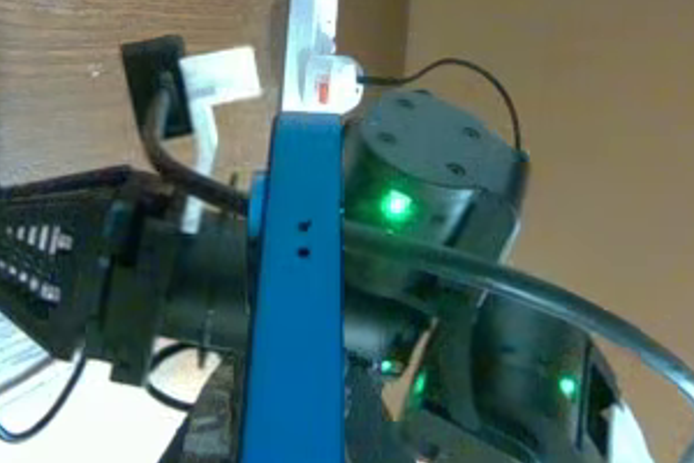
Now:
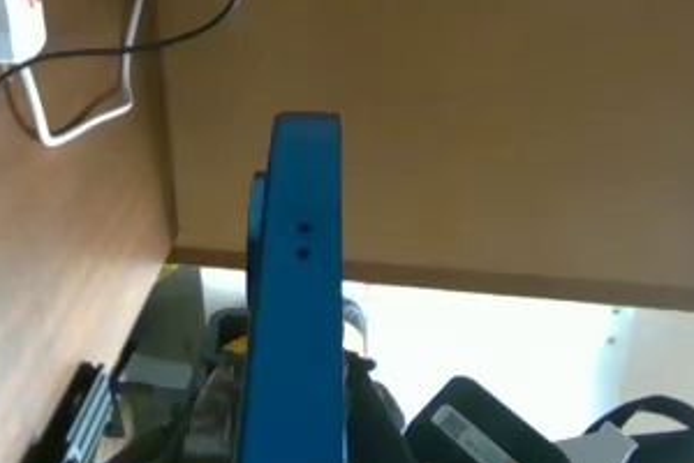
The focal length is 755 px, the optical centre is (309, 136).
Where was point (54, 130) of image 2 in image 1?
hidden
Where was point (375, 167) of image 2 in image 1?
hidden
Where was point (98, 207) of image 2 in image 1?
hidden
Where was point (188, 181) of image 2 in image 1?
hidden
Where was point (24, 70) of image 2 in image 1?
hidden
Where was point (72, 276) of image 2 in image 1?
hidden
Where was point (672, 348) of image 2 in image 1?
out of view
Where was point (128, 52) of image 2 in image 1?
hidden
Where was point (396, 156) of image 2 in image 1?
hidden
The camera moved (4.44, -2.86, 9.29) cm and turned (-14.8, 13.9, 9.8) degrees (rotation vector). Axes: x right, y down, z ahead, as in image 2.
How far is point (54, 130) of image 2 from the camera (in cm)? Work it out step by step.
In image 1: hidden, so can't triangulate
Depth ≈ 66.8 cm
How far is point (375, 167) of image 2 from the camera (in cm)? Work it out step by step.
In image 1: hidden, so can't triangulate
Depth ≈ 96.5 cm
